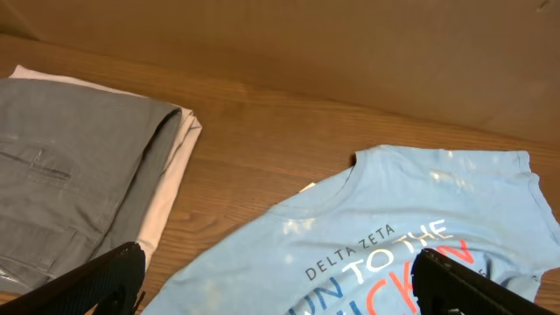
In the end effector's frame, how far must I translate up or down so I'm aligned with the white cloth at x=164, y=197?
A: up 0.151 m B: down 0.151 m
B

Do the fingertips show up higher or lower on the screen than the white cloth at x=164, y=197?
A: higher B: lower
B

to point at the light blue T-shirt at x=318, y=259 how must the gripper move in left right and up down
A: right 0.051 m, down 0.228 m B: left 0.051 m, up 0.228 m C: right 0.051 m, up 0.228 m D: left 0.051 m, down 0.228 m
A

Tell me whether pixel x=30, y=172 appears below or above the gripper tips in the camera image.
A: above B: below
A

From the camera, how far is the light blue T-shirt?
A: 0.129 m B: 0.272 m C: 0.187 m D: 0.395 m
D

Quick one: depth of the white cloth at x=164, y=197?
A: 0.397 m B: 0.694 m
A

